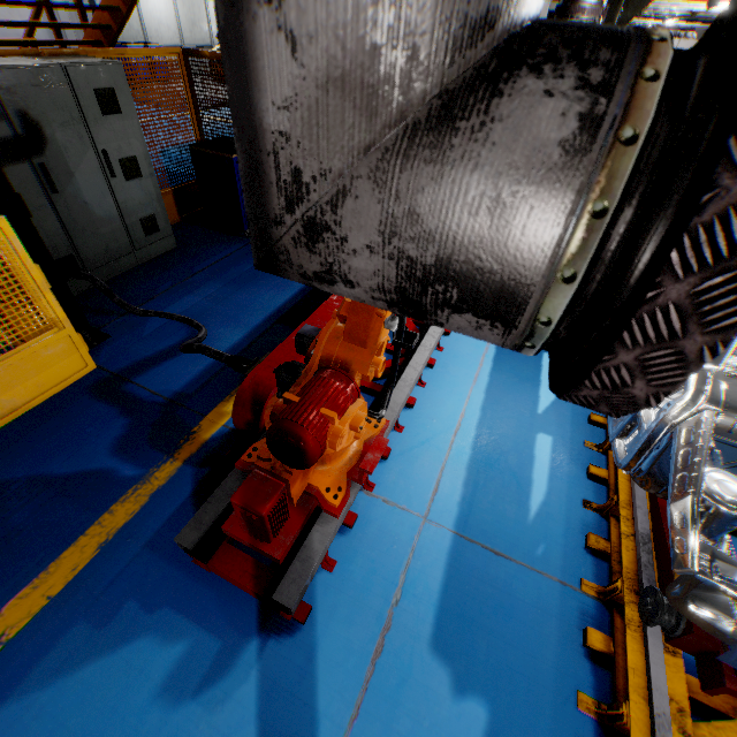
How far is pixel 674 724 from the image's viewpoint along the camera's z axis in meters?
1.87

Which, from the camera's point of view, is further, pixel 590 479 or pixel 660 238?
pixel 590 479

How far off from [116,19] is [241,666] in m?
8.25

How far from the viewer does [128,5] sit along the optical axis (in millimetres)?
5285

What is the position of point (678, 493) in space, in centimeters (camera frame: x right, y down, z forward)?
(159, 64, 189)

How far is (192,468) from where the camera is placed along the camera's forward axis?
296 cm

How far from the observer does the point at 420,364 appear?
3484 millimetres

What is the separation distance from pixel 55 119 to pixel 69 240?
1210mm

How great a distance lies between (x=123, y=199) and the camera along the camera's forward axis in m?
4.67

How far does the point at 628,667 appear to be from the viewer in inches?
79.7

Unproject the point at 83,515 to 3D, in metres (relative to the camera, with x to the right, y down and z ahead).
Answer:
(-2.04, 1.05, 2.64)

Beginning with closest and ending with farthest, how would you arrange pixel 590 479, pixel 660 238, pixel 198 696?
pixel 660 238 → pixel 198 696 → pixel 590 479

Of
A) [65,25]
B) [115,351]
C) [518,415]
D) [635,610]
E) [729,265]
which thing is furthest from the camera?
[65,25]

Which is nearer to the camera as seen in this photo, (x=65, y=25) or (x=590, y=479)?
(x=590, y=479)

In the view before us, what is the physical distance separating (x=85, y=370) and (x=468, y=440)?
12.3ft

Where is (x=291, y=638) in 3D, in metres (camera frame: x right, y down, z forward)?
(-0.46, 1.61, 2.20)

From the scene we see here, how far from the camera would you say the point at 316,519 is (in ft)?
8.07

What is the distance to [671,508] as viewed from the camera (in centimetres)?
188

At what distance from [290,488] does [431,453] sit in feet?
4.76

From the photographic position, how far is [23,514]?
8.58 ft

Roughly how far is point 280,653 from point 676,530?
87.8 inches

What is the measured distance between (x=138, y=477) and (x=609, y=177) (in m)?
3.38

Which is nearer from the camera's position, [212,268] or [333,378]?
[333,378]
